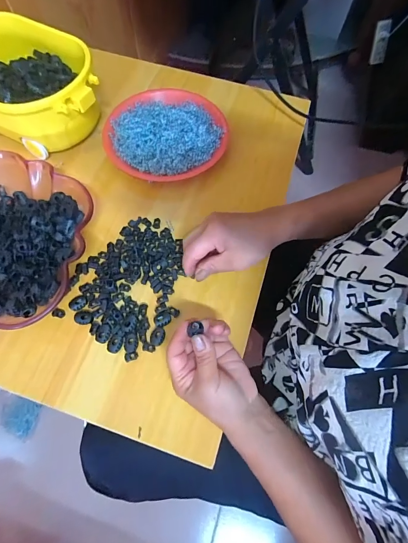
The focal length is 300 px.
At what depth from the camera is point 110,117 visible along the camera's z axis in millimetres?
483

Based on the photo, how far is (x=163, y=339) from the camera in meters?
0.369

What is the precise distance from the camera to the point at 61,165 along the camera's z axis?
471 millimetres

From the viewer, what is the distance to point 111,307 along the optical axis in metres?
0.383

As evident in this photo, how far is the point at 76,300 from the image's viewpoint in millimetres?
387

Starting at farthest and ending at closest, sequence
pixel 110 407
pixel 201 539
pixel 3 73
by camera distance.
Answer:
1. pixel 201 539
2. pixel 3 73
3. pixel 110 407

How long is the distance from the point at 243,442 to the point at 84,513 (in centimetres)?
64.1

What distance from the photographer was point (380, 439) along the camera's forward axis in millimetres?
195

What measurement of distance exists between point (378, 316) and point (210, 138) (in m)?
0.364

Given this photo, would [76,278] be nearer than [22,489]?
Yes

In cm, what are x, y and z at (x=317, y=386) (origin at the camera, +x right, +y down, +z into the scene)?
(9.1, 9.1, 23.9)

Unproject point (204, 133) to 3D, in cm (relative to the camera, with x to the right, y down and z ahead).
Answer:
(0.1, -21.6, 45.9)

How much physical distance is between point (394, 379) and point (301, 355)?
8.1 cm

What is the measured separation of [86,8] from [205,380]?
4.103 ft

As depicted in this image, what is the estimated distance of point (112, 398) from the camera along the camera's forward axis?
349 millimetres

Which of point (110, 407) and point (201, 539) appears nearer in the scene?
point (110, 407)

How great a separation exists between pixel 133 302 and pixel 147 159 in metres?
0.224

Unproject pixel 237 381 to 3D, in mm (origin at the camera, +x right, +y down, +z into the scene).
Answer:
(36, 118, 326)

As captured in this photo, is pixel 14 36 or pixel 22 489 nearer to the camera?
pixel 14 36

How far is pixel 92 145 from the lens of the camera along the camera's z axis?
0.496 meters

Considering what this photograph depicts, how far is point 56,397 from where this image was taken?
0.345m

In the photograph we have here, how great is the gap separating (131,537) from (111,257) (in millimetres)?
696

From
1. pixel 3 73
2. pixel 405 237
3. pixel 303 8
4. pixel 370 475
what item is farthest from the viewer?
pixel 303 8
